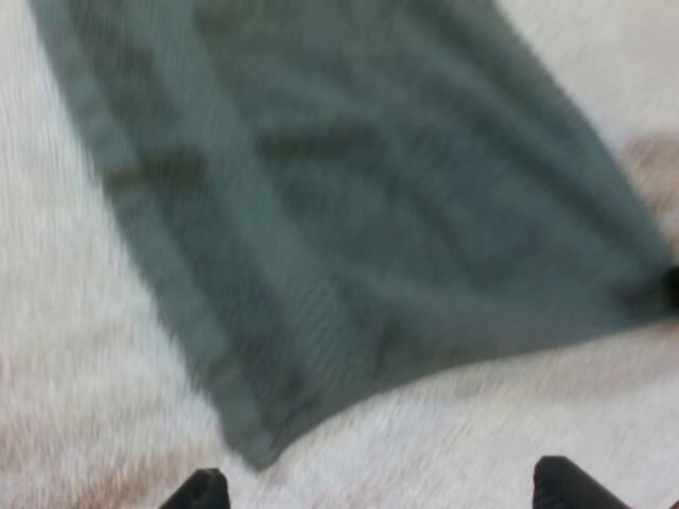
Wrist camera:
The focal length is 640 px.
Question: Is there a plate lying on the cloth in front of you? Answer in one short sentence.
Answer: No, there is no plate on the cloth.

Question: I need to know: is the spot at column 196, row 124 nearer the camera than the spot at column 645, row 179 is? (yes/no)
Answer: Yes

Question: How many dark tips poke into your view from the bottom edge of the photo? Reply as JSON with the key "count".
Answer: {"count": 2}

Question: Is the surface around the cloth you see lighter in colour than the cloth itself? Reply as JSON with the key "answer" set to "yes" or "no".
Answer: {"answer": "yes"}

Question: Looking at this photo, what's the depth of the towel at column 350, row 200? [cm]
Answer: 31 centimetres

